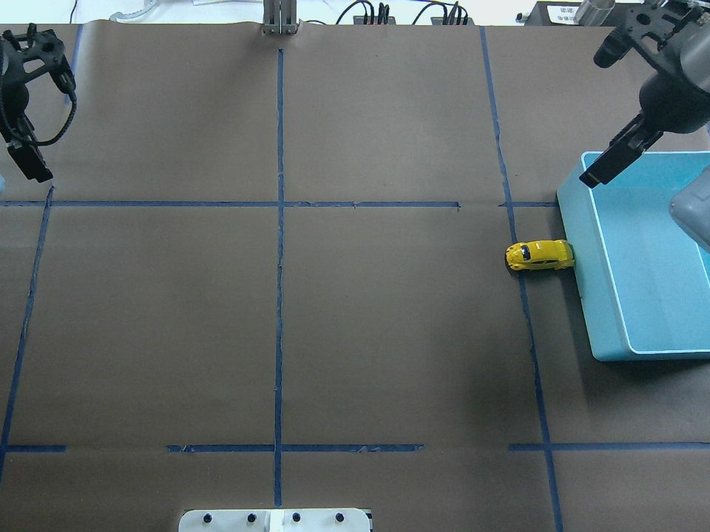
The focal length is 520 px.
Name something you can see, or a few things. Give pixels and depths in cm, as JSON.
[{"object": "aluminium frame post", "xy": [279, 17], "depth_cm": 99.3}]
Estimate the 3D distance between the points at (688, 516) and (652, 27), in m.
0.67
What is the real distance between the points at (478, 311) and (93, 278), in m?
0.63
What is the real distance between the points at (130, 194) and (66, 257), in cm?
15.1
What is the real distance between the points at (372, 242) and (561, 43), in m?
0.59
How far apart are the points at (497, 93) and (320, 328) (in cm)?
57.4
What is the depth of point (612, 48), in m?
0.52
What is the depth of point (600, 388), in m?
0.79
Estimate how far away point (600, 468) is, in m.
0.75
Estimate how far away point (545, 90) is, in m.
0.98
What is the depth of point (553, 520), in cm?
72.8
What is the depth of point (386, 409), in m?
0.78
